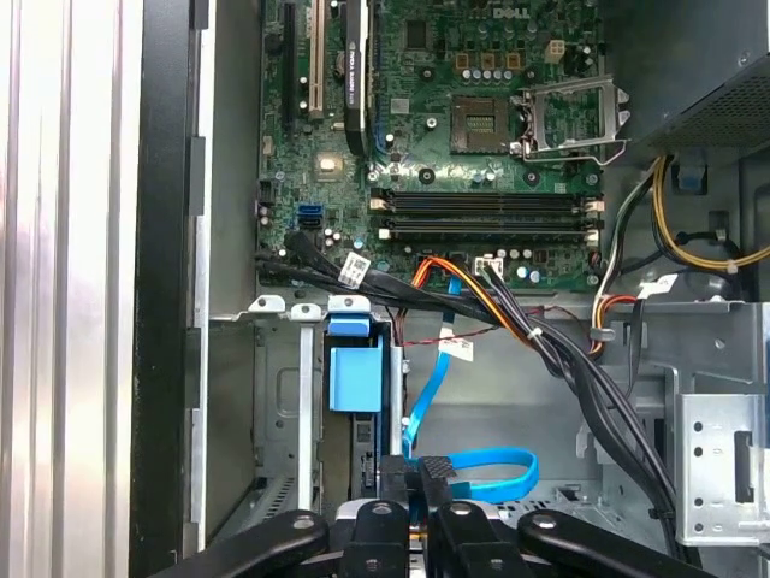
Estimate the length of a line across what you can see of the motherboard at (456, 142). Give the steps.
True size ~ 21.8 cm
Endpoints: (260, 137), (573, 146)
Apparent size = sqrt((573 - 260)**2 + (146 - 137)**2) = 313 px
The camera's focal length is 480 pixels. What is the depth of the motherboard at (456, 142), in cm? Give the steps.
Depth = focal length * true size / apparent size = 480 * 21.8 / 313 = 33.4 cm
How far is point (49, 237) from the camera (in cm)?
36.2
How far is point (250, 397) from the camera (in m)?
0.34
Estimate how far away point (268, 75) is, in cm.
34.6
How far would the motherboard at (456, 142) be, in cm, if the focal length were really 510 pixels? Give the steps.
Depth = focal length * true size / apparent size = 510 * 21.8 / 313 = 35.5 cm
